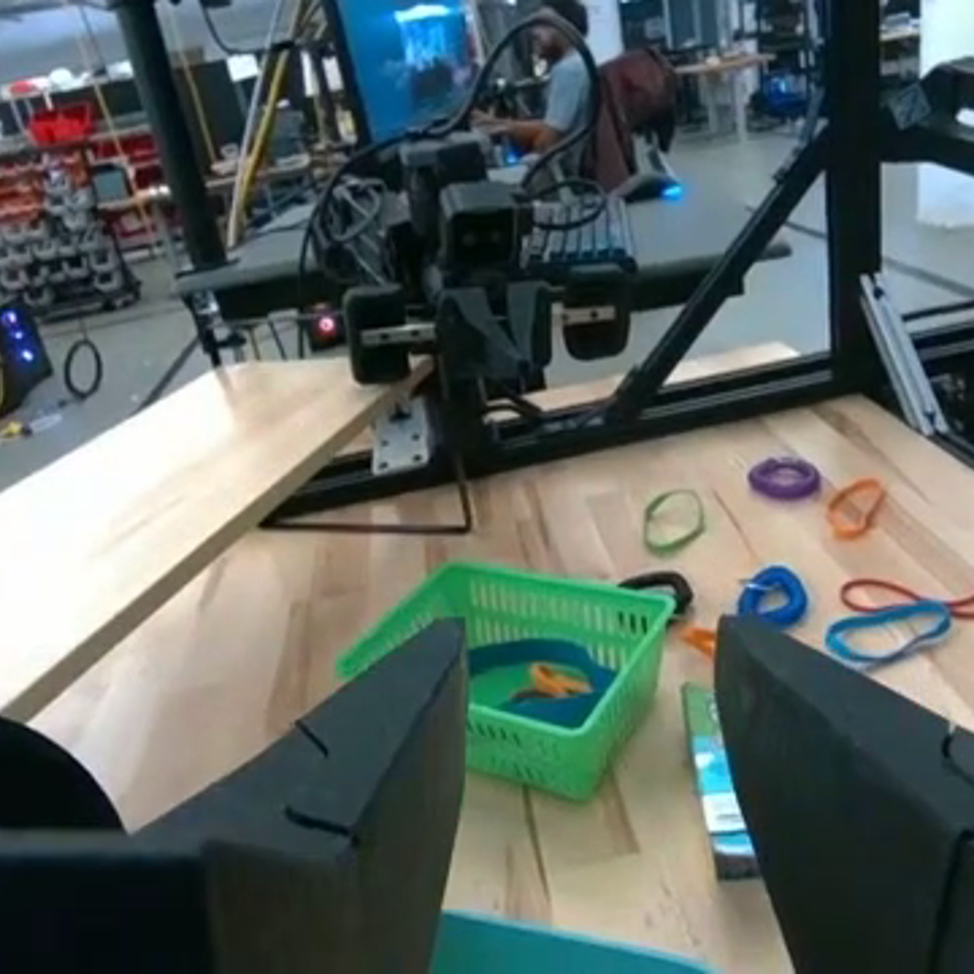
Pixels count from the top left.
> What depth would a depth sensor at the camera report for the wooden board at 31,583? Roughly is fine.
Approx. 41 cm.
> Teleop check — nudging the hand 20 cm forward, would it still be short of the green basket at 512,604? Yes or no?
Yes.
> The wooden board at 31,583, left of the hand or right of it?
Left.
> The green basket at 512,604, left of the hand or right of it?
Left.
